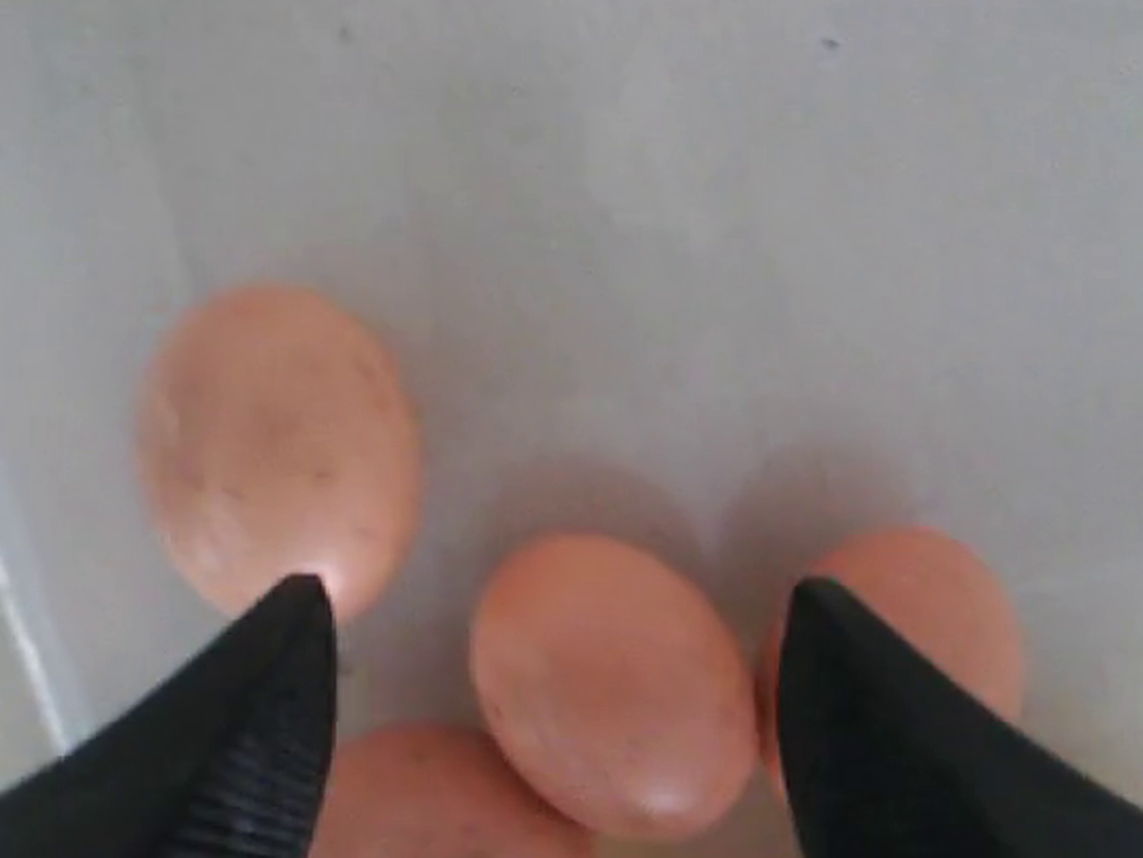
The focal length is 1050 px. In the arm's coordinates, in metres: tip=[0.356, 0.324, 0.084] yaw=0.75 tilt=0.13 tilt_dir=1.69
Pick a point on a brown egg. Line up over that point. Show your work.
Brown egg: pixel (609, 671)
Spot straight below the gripper: (530, 439)
Offset right in the picture ≈ 0.012 m
Offset up in the picture ≈ -0.026 m
Picture right, in the arm's axes = (cos(yaw), sin(yaw)) = (cos(0.75), sin(0.75)) = (0.732, 0.682)
Picture up, in the arm's axes = (-sin(yaw), cos(yaw)) = (-0.682, 0.732)
Move = offset right × picture right + offset up × picture up = 0.012 × (0.732, 0.682) + (-0.026) × (-0.682, 0.732) = (0.027, -0.011) m
Target = tip + move = (0.356, 0.324) + (0.027, -0.011) = (0.383, 0.313) m
Length of the move = √(0.027² + (-0.011)²) = 0.029 m
Lined up to begin with (within 0.02 m)? 0.029 ≥ 0.02, so no
